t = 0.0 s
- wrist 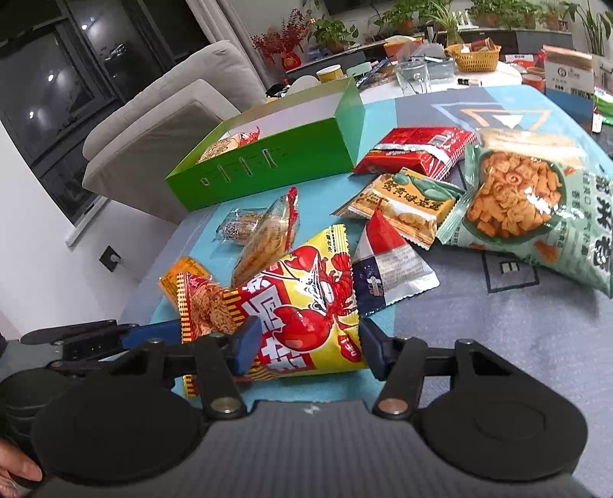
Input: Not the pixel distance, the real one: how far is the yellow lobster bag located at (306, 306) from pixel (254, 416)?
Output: Around 8.3 cm
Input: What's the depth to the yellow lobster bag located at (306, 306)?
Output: Around 13.4 cm
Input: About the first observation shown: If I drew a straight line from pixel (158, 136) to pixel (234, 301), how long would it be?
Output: Around 54.7 cm
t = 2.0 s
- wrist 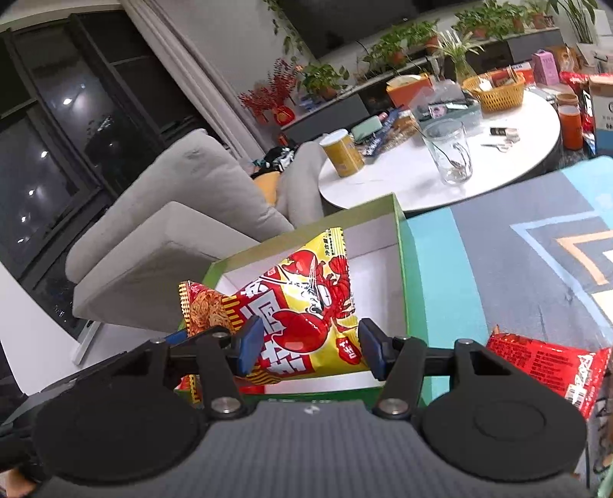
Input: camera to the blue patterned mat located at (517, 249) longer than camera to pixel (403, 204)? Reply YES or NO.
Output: NO
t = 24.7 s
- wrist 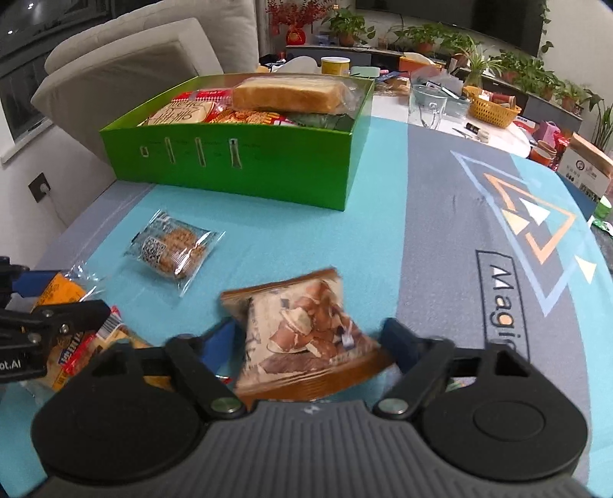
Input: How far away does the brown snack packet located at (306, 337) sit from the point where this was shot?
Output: Around 12.3 cm
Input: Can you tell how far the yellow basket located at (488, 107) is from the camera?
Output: Around 63.4 cm
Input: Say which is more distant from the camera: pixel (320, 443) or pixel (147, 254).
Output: Pixel (147, 254)
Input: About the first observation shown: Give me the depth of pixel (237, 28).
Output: Around 170.7 cm
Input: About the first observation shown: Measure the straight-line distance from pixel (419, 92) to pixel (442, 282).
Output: Around 58.1 cm
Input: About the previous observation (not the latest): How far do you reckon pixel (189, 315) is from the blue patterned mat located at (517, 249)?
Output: Around 28.6 cm
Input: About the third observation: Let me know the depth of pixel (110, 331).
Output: Around 12.8 cm
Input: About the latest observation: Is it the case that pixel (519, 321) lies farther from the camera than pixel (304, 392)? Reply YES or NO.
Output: YES
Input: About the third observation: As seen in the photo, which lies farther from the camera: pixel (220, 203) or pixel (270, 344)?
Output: Pixel (220, 203)
